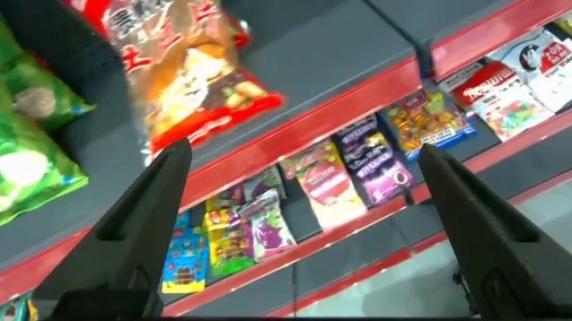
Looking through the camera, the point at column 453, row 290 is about 0.972 m away.
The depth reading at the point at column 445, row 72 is 0.333 m.
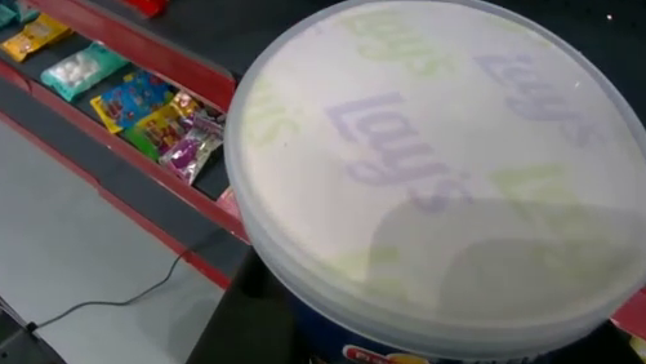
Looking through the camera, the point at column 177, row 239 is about 1.279 m away.
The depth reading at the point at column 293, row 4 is 0.525 m.
